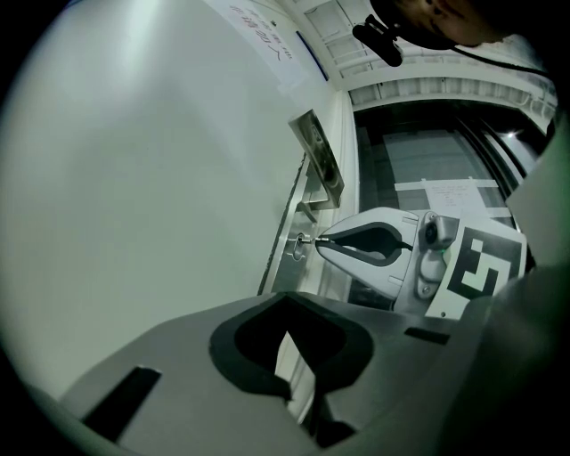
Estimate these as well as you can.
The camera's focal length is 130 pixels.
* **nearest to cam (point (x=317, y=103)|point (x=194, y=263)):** point (x=194, y=263)
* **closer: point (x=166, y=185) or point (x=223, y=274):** point (x=166, y=185)
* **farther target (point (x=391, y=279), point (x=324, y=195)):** point (x=324, y=195)
